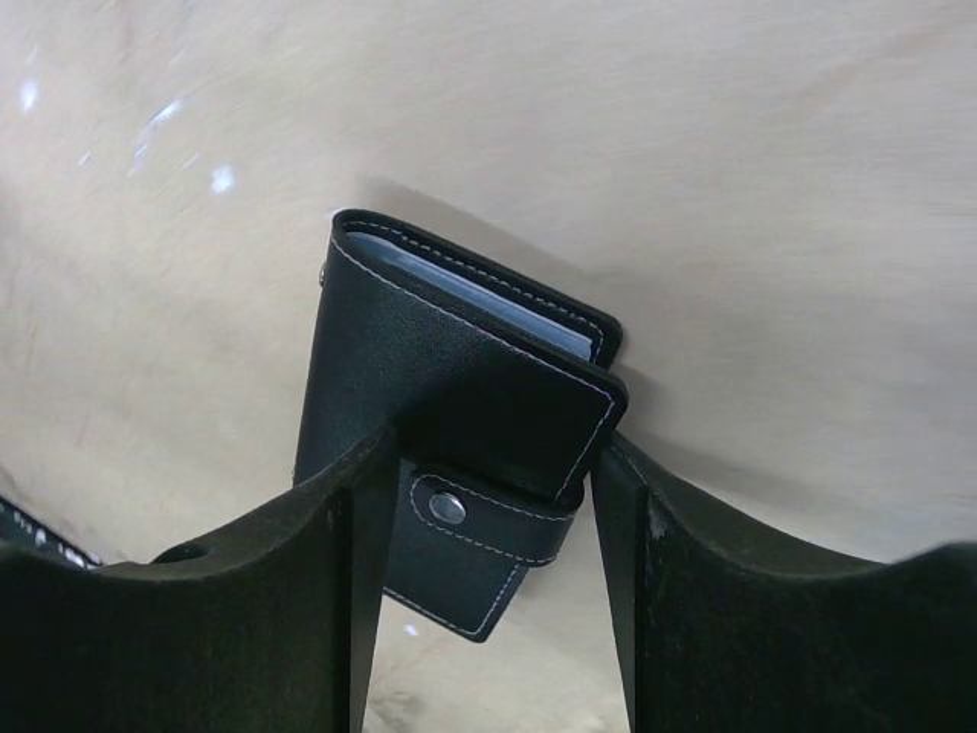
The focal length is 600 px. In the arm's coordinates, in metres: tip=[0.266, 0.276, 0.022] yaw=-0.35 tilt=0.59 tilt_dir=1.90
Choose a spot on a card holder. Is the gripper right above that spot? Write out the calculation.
Card holder: at (443, 344)
Going straight down, the gripper lands at: (494, 438)
Error right in the image ≈ -0.008 m
Error up in the image ≈ 0.027 m
Image right, in the arm's axes = (cos(yaw), sin(yaw)) = (cos(-0.35), sin(-0.35)) = (0.939, -0.343)
Image up, in the arm's axes = (-sin(yaw), cos(yaw)) = (0.343, 0.939)
Move = error right × image right + error up × image up = -0.008 × (0.939, -0.343) + 0.027 × (0.343, 0.939) = (0.002, 0.028) m
Goal = tip + move = (0.266, 0.276) + (0.002, 0.028) = (0.268, 0.304) m
Length of the move = √(0.002² + 0.028²) = 0.028 m
Lined up (within 0.02 m)? 0.028 ≥ 0.02, so no
